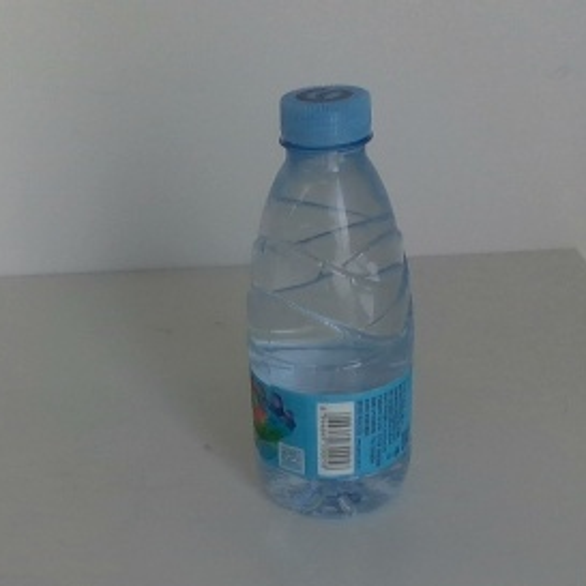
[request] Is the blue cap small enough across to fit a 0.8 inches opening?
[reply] no
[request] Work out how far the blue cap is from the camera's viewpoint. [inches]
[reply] 13
